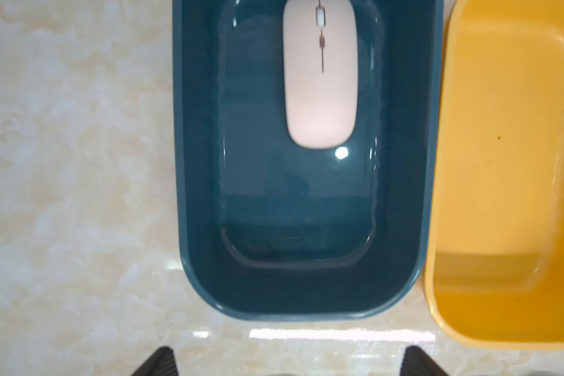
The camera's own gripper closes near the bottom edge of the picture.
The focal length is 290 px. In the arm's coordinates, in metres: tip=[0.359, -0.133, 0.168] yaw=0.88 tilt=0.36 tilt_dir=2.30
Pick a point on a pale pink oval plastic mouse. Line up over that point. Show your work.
Pale pink oval plastic mouse: at (318, 13)
Spot straight below the gripper: (281, 243)
Gap right in the picture ≈ 0.028 m
Gap up in the picture ≈ 0.165 m
Picture right, in the arm's axes = (cos(yaw), sin(yaw)) = (cos(0.88), sin(0.88)) = (0.637, 0.771)
Picture up, in the arm's axes = (-sin(yaw), cos(yaw)) = (-0.771, 0.637)
Move = gap right × picture right + gap up × picture up = 0.028 × (0.637, 0.771) + 0.165 × (-0.771, 0.637) = (-0.109, 0.127) m
Goal = tip + move = (0.359, -0.133) + (-0.109, 0.127) = (0.250, -0.006) m
Distance to move = √((-0.109)² + 0.127²) = 0.167 m
Lined up before the move (within 0.02 m)? 0.167 ≥ 0.02, so no
